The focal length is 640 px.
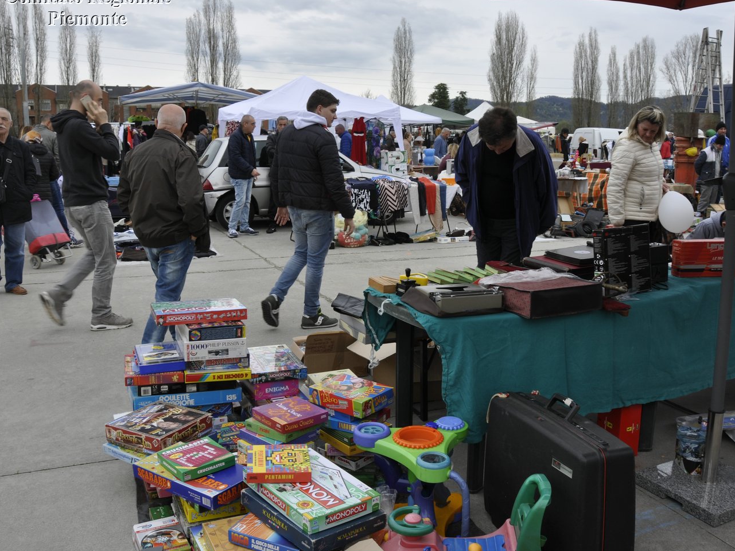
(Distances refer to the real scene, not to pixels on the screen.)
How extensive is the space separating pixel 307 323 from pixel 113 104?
2780 inches

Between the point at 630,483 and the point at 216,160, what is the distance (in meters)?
10.5

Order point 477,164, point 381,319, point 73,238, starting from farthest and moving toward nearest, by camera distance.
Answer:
point 73,238
point 477,164
point 381,319

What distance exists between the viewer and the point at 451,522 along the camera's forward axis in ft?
9.24

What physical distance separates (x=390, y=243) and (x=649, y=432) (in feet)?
24.9

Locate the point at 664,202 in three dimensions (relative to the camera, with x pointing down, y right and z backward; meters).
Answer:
(-0.58, 2.35, -4.99)

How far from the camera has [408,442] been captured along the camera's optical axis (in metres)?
2.73

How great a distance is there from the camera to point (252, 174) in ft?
36.9

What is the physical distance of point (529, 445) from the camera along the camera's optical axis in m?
2.68

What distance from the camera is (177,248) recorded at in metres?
4.81

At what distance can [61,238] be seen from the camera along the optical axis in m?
9.00

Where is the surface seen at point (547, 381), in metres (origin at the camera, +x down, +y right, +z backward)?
(0.54, 0.91, -3.20)

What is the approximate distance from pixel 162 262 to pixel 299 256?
4.35ft

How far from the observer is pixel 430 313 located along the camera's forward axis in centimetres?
311

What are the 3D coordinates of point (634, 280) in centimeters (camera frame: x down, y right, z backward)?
(3, 152, -358)

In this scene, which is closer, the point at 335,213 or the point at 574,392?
the point at 574,392

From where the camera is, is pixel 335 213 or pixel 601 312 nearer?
pixel 601 312

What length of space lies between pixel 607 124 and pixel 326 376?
208 ft

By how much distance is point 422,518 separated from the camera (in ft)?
8.20

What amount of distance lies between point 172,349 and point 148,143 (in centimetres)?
173

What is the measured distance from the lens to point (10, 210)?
7220 mm

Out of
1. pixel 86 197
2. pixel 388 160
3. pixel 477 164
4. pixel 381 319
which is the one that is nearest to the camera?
pixel 381 319

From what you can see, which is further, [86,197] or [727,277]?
[86,197]
